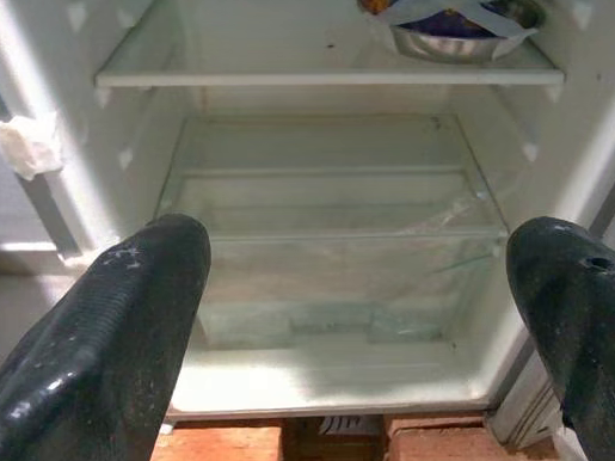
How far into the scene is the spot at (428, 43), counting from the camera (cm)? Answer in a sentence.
Seen from the camera, the spot at (428, 43) lies at a depth of 37.1 cm.
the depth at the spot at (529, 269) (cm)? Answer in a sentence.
In camera coordinates, the spot at (529, 269) has a depth of 8.9 cm.
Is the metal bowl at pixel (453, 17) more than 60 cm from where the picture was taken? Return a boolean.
False
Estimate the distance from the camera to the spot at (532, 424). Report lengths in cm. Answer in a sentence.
The camera is separated from the spot at (532, 424) by 55.0 cm.
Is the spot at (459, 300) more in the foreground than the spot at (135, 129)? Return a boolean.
False
